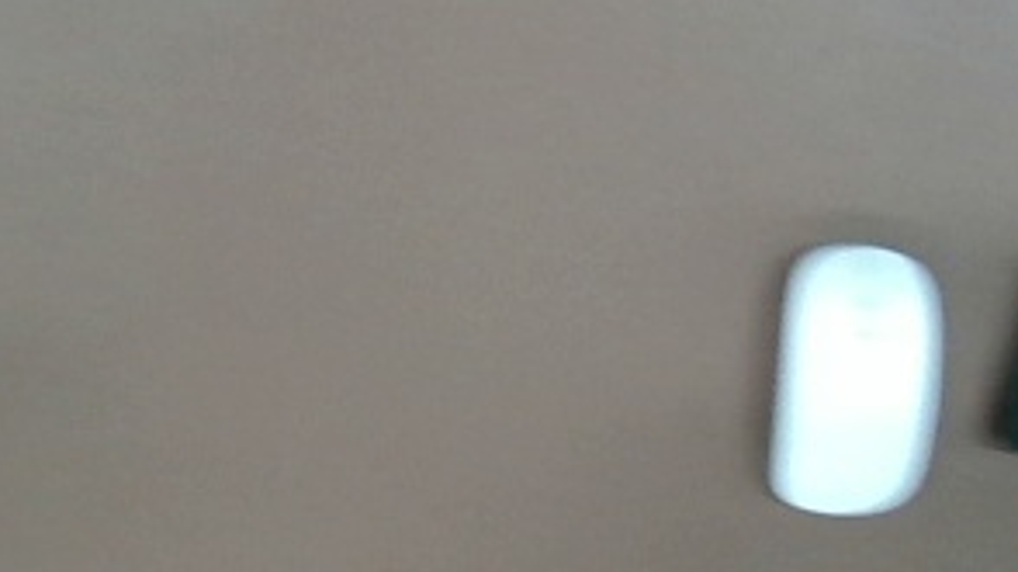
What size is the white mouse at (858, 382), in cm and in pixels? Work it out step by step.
Physical size ≈ 11.4 cm
Edges: (846, 516), (872, 247)
Apparent size = √((872 − 846)² + (516 − 247)²) = 270 px
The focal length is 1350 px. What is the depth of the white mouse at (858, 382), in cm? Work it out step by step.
Distance from the camera = focal length × physical size ÷ apparent size = 1350 × 11.4 ÷ 270 = 57.0 cm
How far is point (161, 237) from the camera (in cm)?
53.2
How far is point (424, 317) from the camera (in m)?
0.543
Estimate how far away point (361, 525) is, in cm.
55.8
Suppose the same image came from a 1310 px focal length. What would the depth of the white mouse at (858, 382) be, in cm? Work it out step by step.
Distance from the camera = focal length × physical size ÷ apparent size = 1310 × 11.4 ÷ 270 = 55.3 cm
